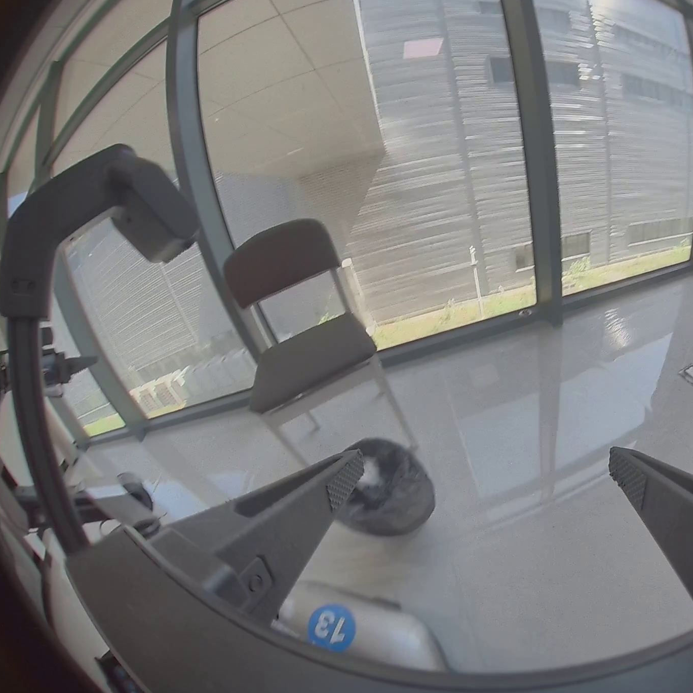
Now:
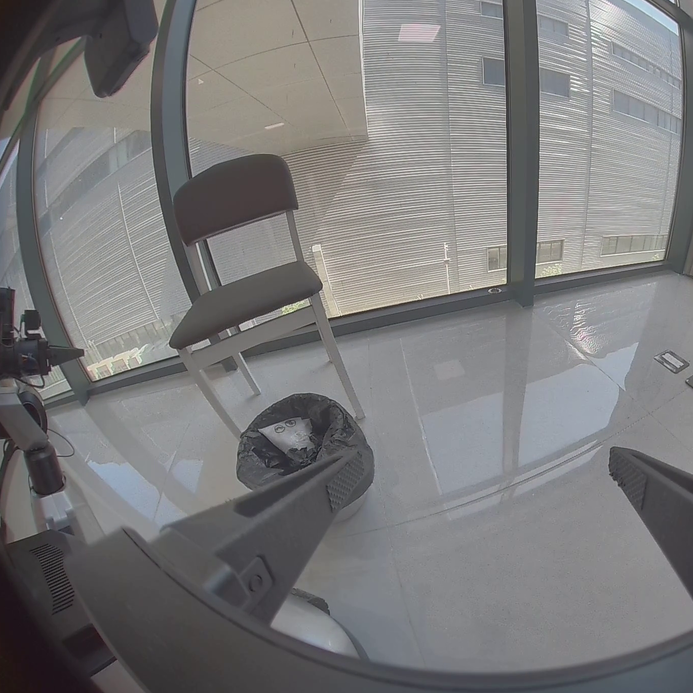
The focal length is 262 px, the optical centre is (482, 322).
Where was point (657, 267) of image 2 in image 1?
[683, 269]
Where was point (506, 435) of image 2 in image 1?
[542, 457]
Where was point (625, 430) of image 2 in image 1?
[648, 448]
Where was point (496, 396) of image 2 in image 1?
[532, 420]
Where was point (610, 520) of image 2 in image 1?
[630, 530]
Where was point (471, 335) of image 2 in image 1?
[507, 359]
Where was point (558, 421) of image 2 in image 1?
[588, 442]
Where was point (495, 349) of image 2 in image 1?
[529, 373]
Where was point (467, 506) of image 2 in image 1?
[511, 520]
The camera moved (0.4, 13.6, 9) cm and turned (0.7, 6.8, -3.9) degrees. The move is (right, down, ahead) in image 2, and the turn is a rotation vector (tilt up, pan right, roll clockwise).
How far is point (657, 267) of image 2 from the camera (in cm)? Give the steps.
Same point in image 1: (683, 269)
Lens distortion: too large to triangulate
Depth ≈ 179.4 cm
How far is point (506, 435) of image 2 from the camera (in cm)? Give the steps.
Same point in image 1: (542, 457)
Lens distortion: too large to triangulate
Depth ≈ 69.4 cm
